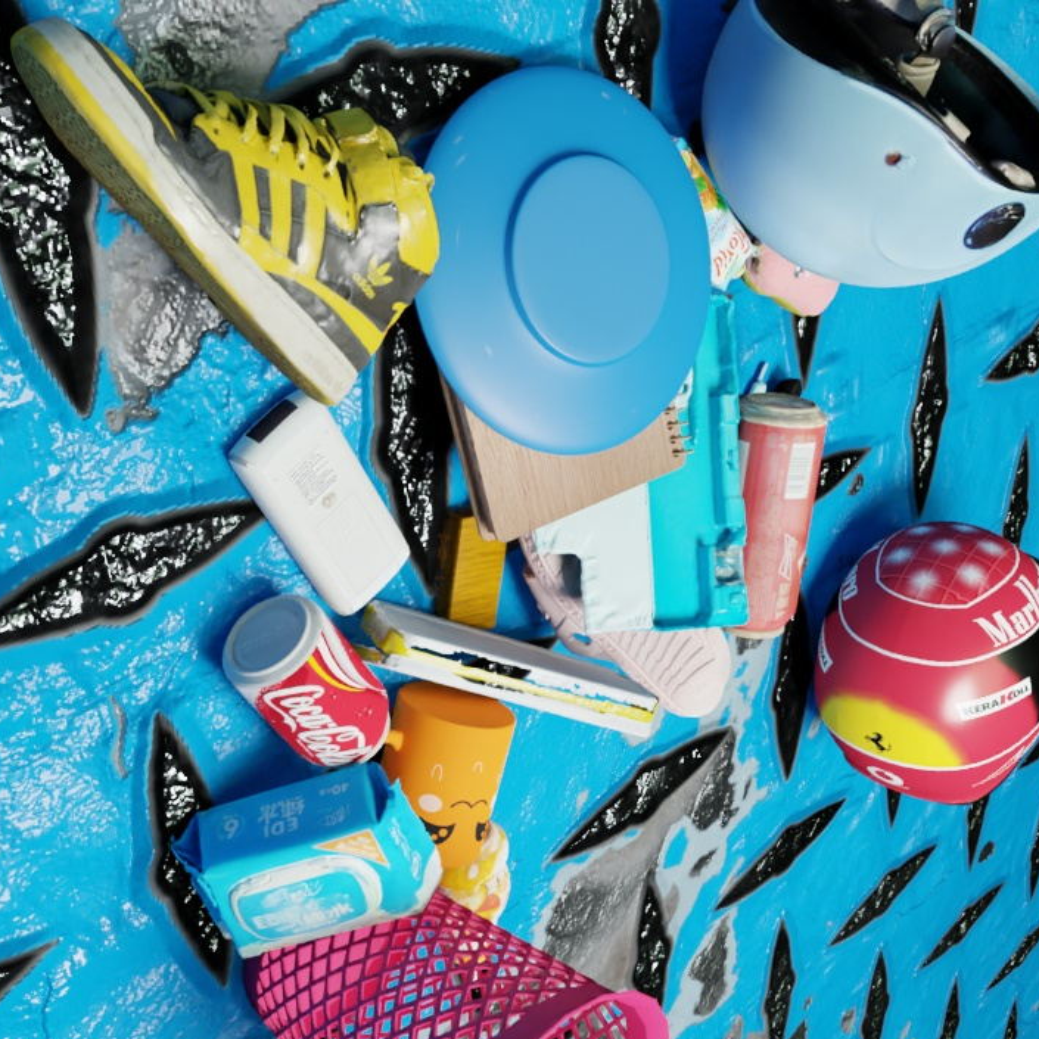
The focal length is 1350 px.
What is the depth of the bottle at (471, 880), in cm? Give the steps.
Edges: (501, 826), (454, 901)
Actual span parallel to the image plane: about 6.2 cm
Span in pixels = sqrt((501 - 454)^2 + (901 - 826)^2) = 89 px
Depth = focal length * actual span / span in pixels = 1350 * 6.2 / 89 = 94.0 cm
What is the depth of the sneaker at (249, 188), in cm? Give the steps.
Edges: (18, 29), (355, 382)
Actual span parallel to the image plane: about 23.0 cm
Span in pixels = sqrt((355 - 18)^2 + (382 - 29)^2) = 488 px
Depth = focal length * actual span / span in pixels = 1350 * 23.0 / 488 = 63.6 cm
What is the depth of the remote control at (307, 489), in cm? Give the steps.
Edges: (262, 415), (379, 591)
Actual span parallel to the image plane: about 12.0 cm
Span in pixels = sqrt((379 - 262)^2 + (591 - 415)^2) = 211 px
Depth = focal length * actual span / span in pixels = 1350 * 12.0 / 211 = 76.8 cm
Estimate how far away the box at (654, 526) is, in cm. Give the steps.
Edges: (712, 294), (724, 626)
Actual span parallel to the image plane: about 21.7 cm
Span in pixels = sqrt((724 - 712)^2 + (626 - 294)^2) = 332 px
Depth = focal length * actual span / span in pixels = 1350 * 21.7 / 332 = 88.2 cm
